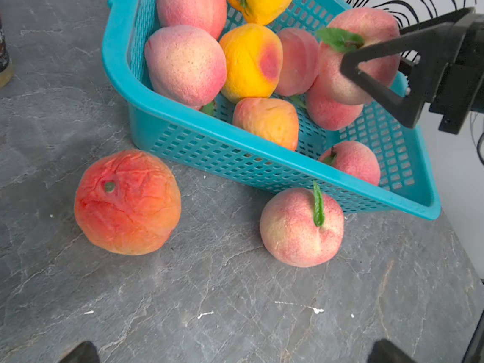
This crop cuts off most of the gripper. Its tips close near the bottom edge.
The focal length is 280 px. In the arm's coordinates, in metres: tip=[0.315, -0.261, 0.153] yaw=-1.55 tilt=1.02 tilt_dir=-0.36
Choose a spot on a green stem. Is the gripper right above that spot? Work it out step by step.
Green stem: pixel (319, 208)
Spot straight below the gripper: (129, 345)
Error right in the picture ≈ 0.135 m
Error up in the picture ≈ 0.104 m
Picture right, in the arm's axes = (cos(yaw), sin(yaw)) = (cos(-1.55), sin(-1.55)) = (0.021, -1.000)
Picture up, in the arm's axes = (-sin(yaw), cos(yaw)) = (1.000, 0.021)
Move = error right × picture right + error up × picture up = 0.135 × (0.021, -1.000) + 0.104 × (1.000, 0.021) = (0.107, -0.133) m
Target = tip + move = (0.315, -0.261) + (0.107, -0.133) = (0.422, -0.394) m
Length of the move = √(0.107² + (-0.133)²) = 0.171 m
Lined up (within 0.02 m)? 0.171 ≥ 0.02, so no
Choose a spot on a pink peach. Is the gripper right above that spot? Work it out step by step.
Pink peach: pixel (333, 81)
Spot straight below the gripper: (129, 345)
Error right in the picture ≈ 0.129 m
Error up in the picture ≈ 0.209 m
Picture right, in the arm's axes = (cos(yaw), sin(yaw)) = (cos(-1.55), sin(-1.55)) = (0.021, -1.000)
Picture up, in the arm's axes = (-sin(yaw), cos(yaw)) = (1.000, 0.021)
Move = error right × picture right + error up × picture up = 0.129 × (0.021, -1.000) + 0.209 × (1.000, 0.021) = (0.212, -0.125) m
Target = tip + move = (0.315, -0.261) + (0.212, -0.125) = (0.527, -0.386) m
Length of the move = √(0.212² + (-0.125)²) = 0.246 m
Lined up (within 0.02 m)? 0.246 ≥ 0.02, so no
